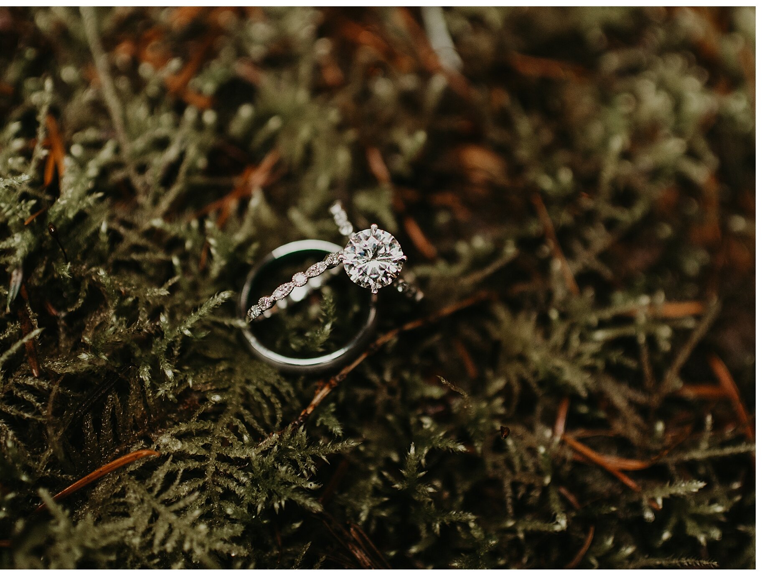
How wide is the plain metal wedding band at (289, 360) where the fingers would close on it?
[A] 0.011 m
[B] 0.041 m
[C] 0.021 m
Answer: [C] 0.021 m
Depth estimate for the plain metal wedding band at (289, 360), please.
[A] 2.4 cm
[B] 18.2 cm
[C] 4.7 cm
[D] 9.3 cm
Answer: [D] 9.3 cm
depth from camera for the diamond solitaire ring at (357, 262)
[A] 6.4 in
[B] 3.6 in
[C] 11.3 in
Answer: [B] 3.6 in
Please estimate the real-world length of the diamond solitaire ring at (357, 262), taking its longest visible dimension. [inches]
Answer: 1.0 in
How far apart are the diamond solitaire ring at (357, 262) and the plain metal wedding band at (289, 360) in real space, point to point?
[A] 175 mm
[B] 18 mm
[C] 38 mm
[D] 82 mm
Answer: [B] 18 mm
